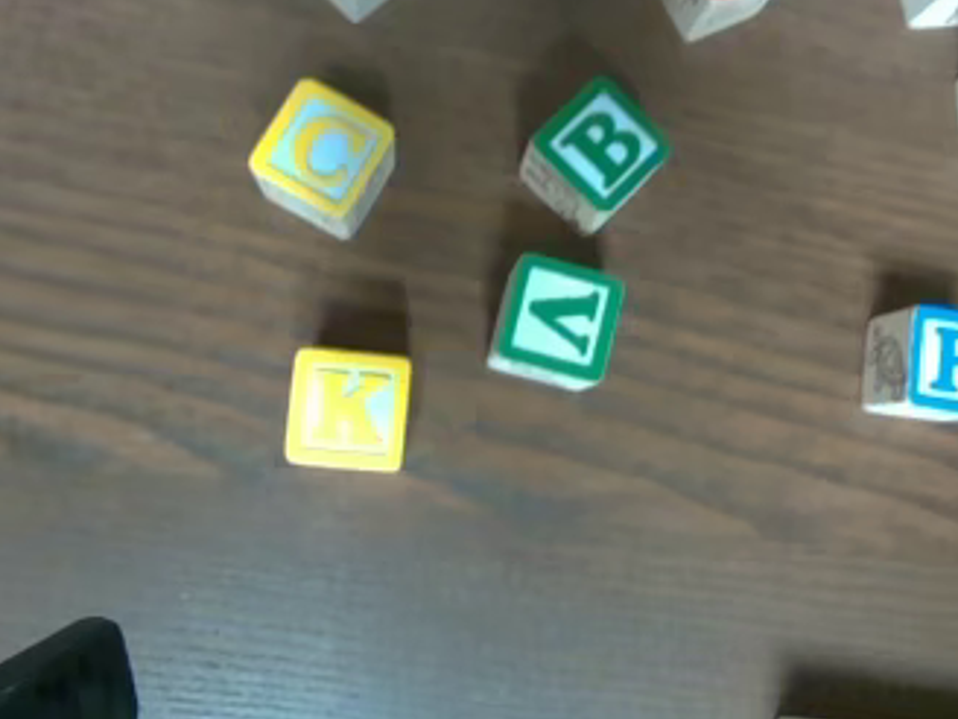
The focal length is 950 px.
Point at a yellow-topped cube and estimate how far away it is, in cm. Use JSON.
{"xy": [349, 407], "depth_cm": 25.0}
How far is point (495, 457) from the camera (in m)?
0.284
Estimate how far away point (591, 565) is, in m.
0.284
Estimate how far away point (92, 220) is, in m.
0.274
